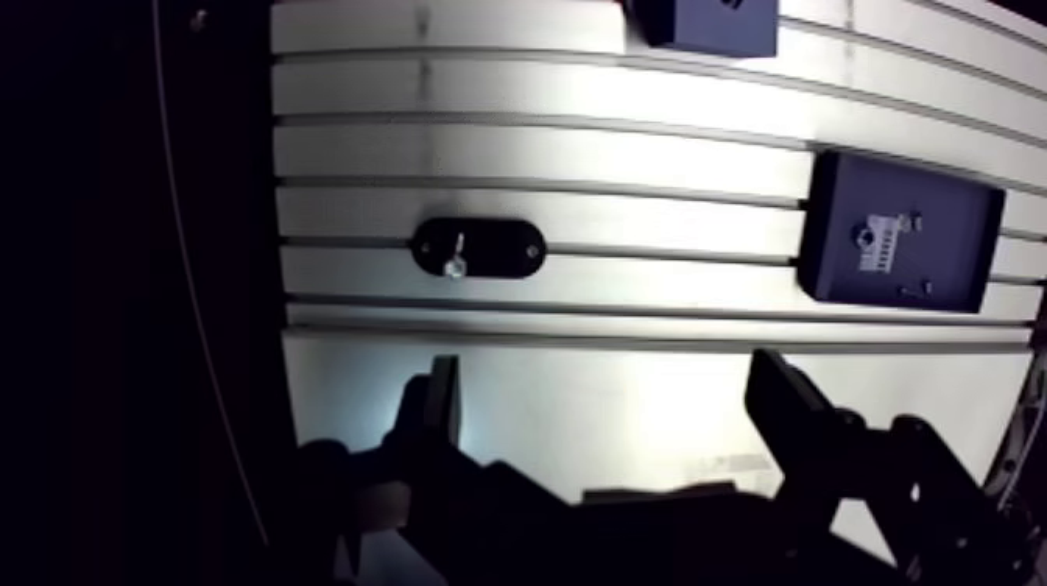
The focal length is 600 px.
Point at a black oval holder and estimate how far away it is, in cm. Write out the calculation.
Location: (480, 250)
Edges: (408, 245), (545, 250)
Span in pixels = √((545 - 408)² + (250 - 245)²) = 137 px
Physical span ≈ 10.6 cm
Distance from the camera = focal length · physical span / span in pixels = 600 · 10.6 / 137 = 46.4 cm
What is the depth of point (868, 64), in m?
0.40
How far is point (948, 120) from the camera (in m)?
0.42
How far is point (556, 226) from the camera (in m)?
0.46
